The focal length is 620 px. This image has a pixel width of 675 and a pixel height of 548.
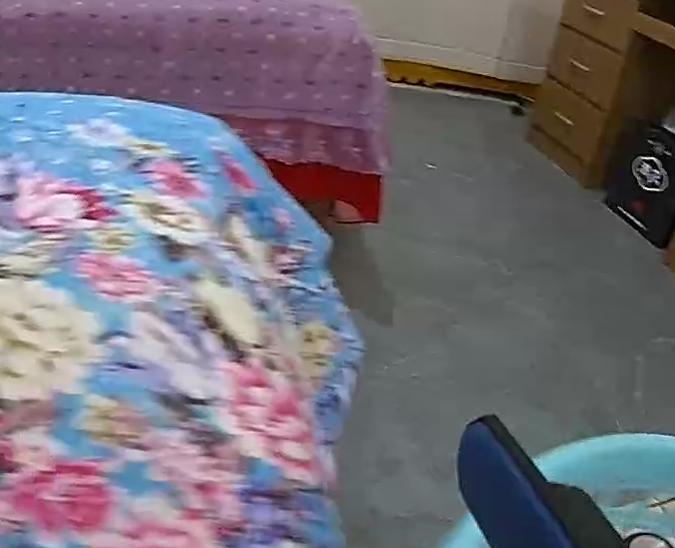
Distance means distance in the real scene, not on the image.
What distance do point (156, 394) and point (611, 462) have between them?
0.185 meters

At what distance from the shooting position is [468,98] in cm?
256.8

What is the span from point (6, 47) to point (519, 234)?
4.114ft

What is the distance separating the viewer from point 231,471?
0.192 metres

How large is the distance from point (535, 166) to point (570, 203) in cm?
24.9

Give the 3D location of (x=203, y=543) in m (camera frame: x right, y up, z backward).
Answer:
(-0.036, -0.080, -0.167)

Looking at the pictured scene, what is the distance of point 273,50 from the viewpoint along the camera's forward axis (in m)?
0.932

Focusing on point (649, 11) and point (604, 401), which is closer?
point (604, 401)

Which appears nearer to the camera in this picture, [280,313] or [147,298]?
[147,298]

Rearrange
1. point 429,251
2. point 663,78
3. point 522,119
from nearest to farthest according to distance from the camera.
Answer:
point 429,251 → point 663,78 → point 522,119

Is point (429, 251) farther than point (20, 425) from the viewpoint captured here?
Yes

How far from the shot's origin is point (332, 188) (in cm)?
109.2

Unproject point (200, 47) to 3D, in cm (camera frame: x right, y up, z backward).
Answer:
(-20.4, 35.2, -89.6)

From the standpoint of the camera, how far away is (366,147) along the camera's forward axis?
103.5cm

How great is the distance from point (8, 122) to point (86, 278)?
171mm

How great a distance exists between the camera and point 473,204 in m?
1.642

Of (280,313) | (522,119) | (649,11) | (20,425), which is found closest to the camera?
(20,425)

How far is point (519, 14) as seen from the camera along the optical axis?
8.189 ft

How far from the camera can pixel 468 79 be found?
2.601 meters

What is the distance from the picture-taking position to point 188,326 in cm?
24.0

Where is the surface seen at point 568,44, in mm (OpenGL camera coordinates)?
(849, 779, -1978)

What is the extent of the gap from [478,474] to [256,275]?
21.2cm

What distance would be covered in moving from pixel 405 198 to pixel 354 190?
19.88 inches
